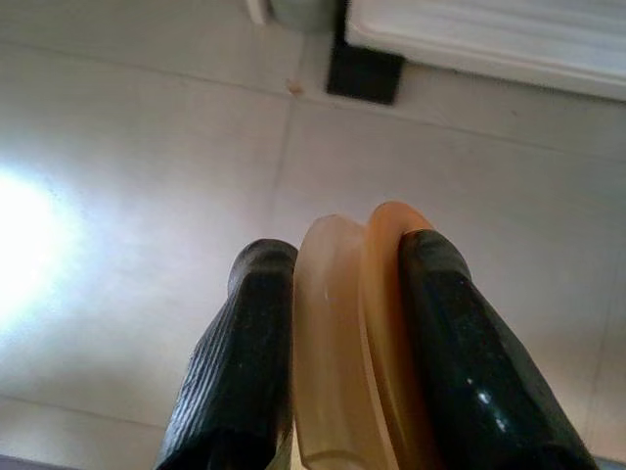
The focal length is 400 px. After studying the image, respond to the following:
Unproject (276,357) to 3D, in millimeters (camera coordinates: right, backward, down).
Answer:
(-6, -59, 19)

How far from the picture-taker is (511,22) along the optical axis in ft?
1.678

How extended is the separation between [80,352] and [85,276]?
0.121 m

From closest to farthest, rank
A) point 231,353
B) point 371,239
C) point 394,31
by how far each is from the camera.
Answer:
point 231,353 → point 371,239 → point 394,31

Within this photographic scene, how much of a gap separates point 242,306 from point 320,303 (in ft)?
0.052

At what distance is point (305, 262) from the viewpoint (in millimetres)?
85

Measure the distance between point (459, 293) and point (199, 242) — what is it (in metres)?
0.590

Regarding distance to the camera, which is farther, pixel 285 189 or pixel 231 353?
pixel 285 189

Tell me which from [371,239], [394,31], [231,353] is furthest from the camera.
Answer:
[394,31]

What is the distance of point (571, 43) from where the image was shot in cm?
51.4

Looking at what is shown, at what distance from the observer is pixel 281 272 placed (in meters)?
0.076

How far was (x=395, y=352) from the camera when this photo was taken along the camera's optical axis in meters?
0.067

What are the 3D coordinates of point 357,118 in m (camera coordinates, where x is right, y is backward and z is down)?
(0.064, -0.606, -0.174)

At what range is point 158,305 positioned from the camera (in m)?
0.625

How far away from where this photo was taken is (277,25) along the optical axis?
60.7 cm

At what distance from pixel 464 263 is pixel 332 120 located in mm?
556

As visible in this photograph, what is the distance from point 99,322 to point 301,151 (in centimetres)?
41.7

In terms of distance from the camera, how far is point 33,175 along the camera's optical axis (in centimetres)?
62.4

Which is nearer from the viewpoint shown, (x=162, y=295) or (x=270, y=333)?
(x=270, y=333)

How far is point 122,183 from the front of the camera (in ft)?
2.033

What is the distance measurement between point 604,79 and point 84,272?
82.3 cm

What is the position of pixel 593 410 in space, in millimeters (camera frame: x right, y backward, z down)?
(440, -628, 280)

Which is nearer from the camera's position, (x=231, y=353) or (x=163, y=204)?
(x=231, y=353)
